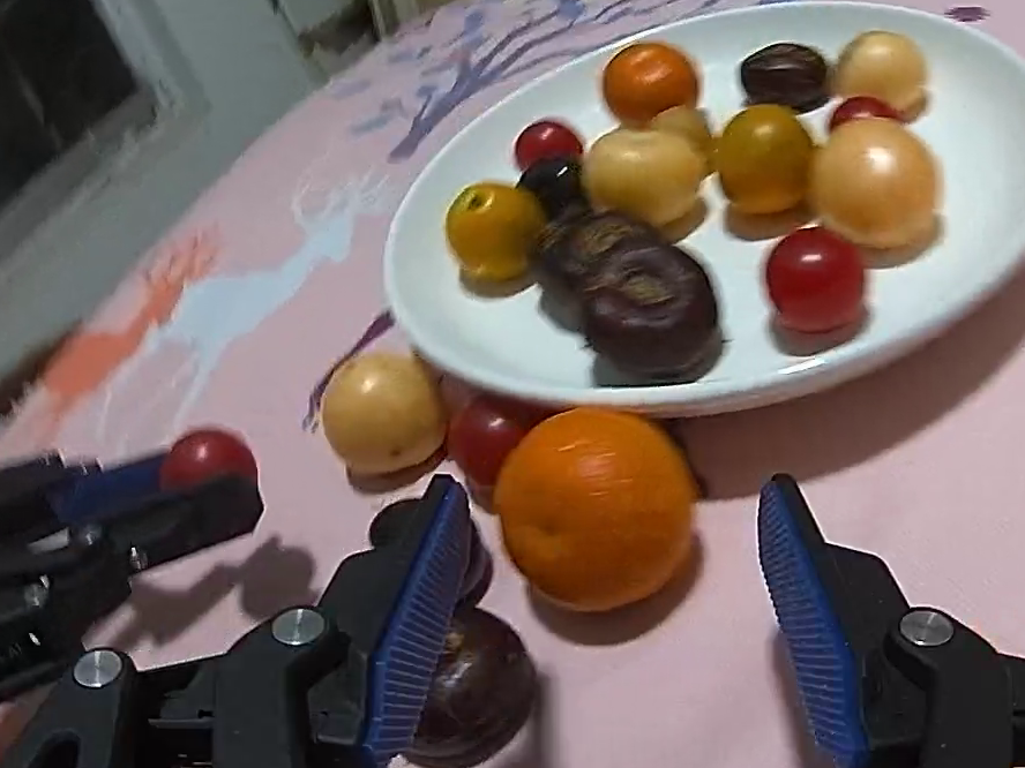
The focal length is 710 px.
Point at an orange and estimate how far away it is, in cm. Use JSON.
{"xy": [596, 505], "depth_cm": 14.5}
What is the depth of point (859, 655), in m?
0.075
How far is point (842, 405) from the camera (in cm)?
18.9
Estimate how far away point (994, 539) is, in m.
0.142
